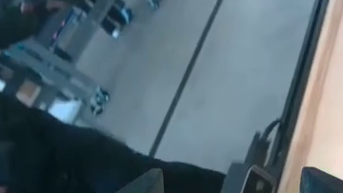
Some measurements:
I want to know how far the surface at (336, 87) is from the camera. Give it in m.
Roughly 0.319 m.
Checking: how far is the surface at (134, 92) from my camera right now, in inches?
Roughly 110.7 in.
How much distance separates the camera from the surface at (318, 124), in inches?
Roughly 12.2 in.
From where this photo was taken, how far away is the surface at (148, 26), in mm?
Roughly 3478 mm.
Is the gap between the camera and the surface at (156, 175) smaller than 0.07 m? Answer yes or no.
No.
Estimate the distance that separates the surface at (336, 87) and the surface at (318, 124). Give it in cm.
Roughly 4.6 cm.
